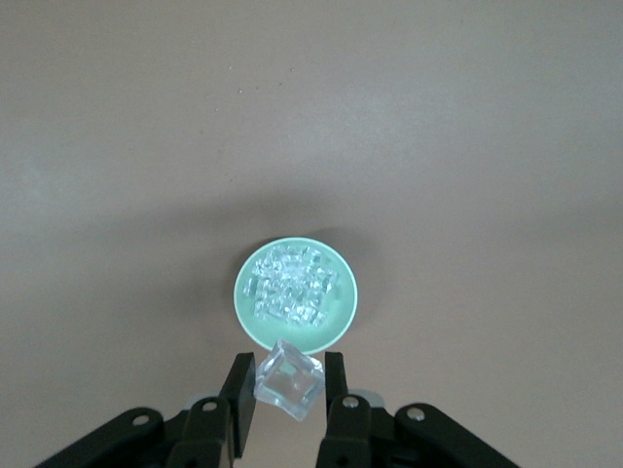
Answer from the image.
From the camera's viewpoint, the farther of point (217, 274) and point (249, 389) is point (217, 274).
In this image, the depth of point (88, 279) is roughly 45.4 cm.
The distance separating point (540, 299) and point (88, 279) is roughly 56.3 cm.
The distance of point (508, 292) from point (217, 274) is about 36.4 cm.
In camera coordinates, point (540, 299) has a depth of 47.5 cm.
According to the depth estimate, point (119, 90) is 41.6 cm from the camera.
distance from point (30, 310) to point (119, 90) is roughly 28.9 cm
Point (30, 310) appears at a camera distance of 45.9 cm.
